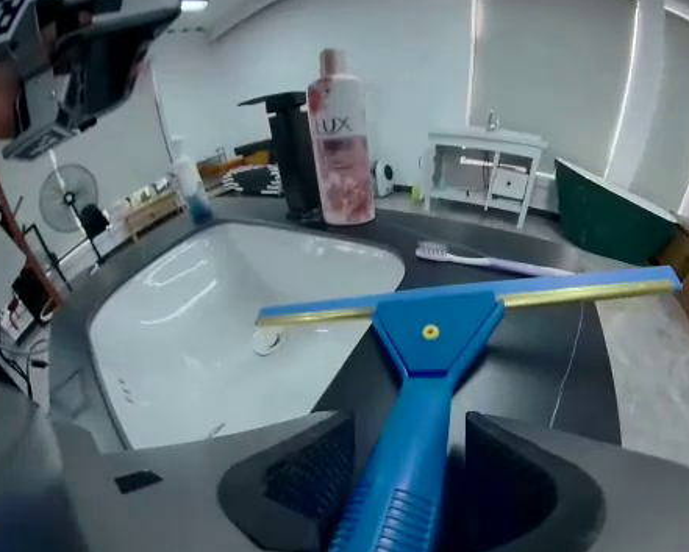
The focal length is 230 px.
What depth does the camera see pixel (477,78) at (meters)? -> 2.11 meters
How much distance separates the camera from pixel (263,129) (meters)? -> 4.27 meters
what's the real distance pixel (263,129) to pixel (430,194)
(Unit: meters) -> 3.64 meters
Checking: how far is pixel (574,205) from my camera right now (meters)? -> 1.62 meters
